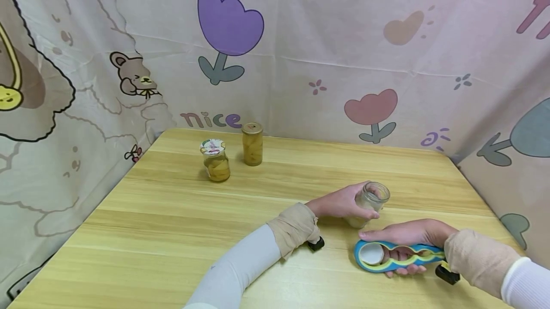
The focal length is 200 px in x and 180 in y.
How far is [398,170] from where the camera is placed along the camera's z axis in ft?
2.01

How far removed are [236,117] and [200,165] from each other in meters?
0.20

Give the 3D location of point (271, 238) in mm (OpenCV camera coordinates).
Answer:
(-16, 172, 364)

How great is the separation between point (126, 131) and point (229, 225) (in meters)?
0.39

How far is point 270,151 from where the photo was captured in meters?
0.64

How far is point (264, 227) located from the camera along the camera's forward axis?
15.17 inches

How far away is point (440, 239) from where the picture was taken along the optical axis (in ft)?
1.15

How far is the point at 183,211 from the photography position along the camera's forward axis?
465mm

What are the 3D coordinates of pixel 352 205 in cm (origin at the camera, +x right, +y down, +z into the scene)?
(14.8, 11.8, 40.7)

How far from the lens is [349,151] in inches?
26.19

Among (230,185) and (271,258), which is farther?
(230,185)

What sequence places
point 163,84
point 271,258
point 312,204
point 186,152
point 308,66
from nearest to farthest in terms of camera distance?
point 271,258, point 312,204, point 308,66, point 163,84, point 186,152

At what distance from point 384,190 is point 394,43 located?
36.4 centimetres

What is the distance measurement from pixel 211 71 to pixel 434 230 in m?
0.62

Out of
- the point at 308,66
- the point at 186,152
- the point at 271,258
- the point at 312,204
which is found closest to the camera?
the point at 271,258

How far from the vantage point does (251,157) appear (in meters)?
0.57

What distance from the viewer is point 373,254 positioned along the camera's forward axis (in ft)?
1.36

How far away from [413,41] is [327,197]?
0.43 m

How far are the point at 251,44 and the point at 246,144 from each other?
0.27 meters

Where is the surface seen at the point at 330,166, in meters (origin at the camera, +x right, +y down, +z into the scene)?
(0.153, 0.044, 0.615)

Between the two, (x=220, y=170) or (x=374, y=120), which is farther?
(x=374, y=120)

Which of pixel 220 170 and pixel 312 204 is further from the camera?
pixel 220 170

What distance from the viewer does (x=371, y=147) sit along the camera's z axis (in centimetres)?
69.7
